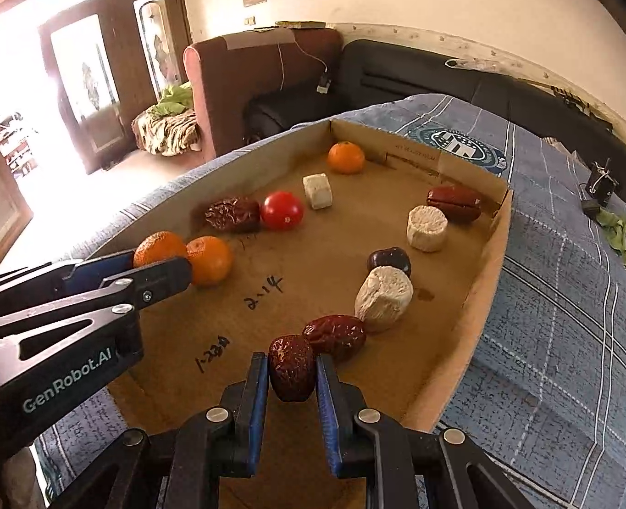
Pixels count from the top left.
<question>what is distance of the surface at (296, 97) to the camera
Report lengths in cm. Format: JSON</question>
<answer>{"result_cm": 132.2}</answer>
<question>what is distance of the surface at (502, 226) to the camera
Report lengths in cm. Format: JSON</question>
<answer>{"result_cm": 17.5}</answer>
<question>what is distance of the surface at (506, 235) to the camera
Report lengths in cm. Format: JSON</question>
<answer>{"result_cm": 15.5}</answer>
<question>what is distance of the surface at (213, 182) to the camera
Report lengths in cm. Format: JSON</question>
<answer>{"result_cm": 21.2}</answer>
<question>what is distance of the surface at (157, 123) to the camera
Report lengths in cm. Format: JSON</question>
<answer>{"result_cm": 176.0}</answer>
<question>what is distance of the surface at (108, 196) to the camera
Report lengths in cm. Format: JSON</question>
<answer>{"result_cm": 178.7}</answer>
